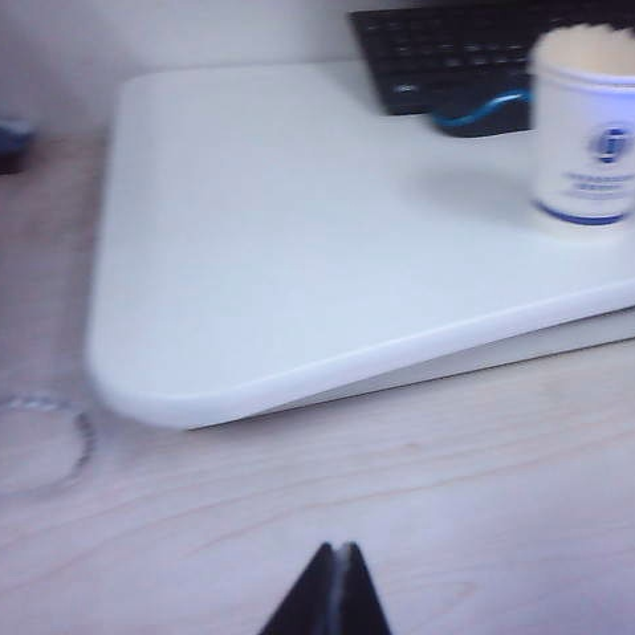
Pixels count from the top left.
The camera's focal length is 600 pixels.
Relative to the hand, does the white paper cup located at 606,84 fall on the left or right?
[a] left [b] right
b
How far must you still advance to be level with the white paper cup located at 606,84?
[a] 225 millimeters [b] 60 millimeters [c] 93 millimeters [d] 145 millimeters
a
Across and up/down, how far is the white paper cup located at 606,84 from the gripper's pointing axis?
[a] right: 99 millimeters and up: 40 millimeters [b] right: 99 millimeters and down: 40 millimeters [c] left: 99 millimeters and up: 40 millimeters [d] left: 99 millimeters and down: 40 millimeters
a
